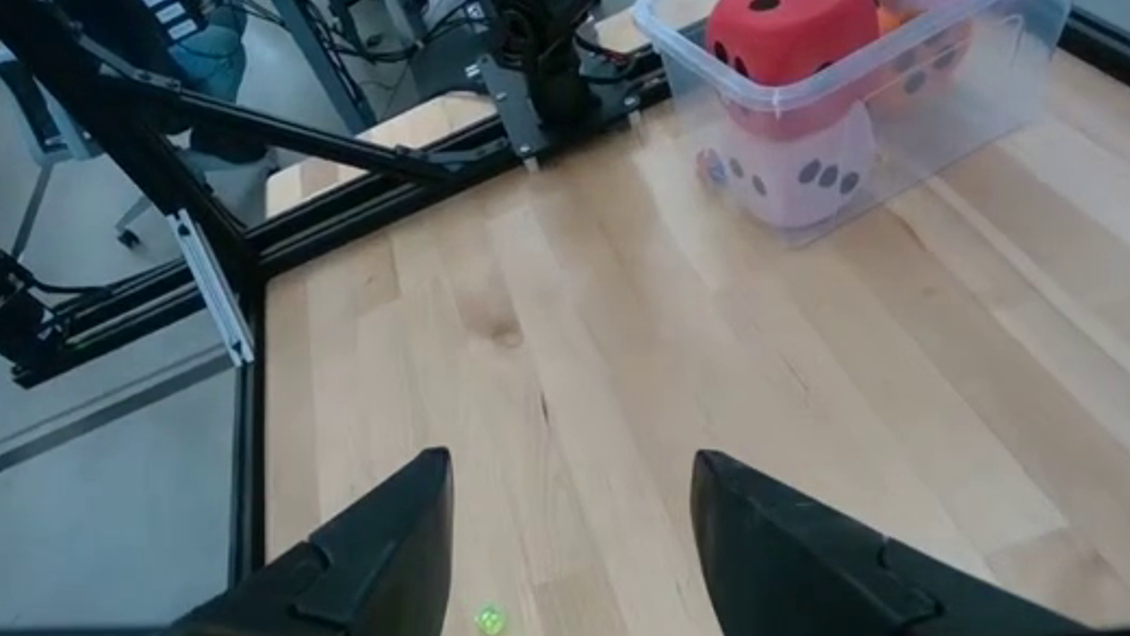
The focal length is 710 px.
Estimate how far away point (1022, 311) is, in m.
0.432
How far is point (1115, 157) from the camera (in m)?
0.474
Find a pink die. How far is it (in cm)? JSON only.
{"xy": [794, 179], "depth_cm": 48.1}
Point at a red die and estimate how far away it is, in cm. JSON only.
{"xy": [790, 20], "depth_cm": 41.1}
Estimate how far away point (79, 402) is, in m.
2.110
